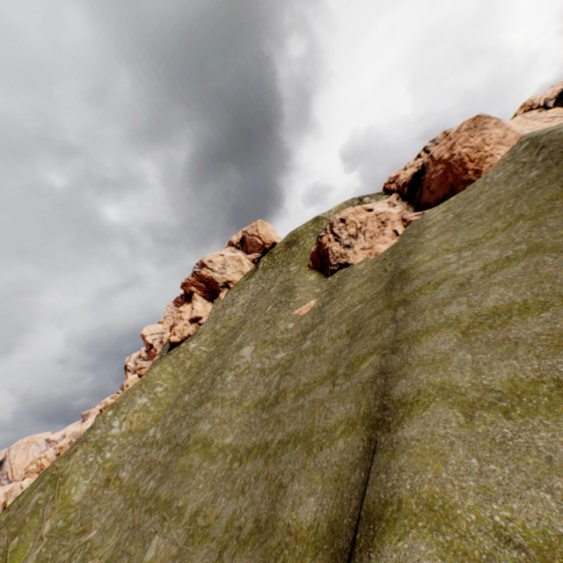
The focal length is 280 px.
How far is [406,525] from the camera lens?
5.20 metres

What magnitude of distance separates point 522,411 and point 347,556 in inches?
191

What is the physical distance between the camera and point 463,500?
5.10 meters

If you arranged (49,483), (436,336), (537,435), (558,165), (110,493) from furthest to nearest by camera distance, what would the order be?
(49,483)
(110,493)
(558,165)
(436,336)
(537,435)

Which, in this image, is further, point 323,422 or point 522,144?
point 522,144

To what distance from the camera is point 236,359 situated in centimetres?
2597

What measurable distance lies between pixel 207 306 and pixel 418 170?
48.2 m

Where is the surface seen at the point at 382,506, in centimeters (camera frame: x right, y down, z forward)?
(216, 483, 605)

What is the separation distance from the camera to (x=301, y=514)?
27.5 feet

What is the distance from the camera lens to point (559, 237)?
995 centimetres

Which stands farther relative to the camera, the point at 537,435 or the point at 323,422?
the point at 323,422

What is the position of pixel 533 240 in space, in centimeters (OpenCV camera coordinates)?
(966, -157, 1079)

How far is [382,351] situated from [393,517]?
6.59 m

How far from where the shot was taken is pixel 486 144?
2219 cm

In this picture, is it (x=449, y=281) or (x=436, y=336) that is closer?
(x=436, y=336)

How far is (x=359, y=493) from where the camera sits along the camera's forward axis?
709 cm

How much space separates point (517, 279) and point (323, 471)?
9.16 metres

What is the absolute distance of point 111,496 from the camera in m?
20.5

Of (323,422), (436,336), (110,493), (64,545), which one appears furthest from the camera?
(110,493)

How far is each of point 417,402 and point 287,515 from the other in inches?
211

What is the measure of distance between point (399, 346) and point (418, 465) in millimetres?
5296

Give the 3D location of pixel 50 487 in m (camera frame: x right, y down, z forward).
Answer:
(-19.33, 17.27, 23.56)

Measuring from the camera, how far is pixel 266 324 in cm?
2941
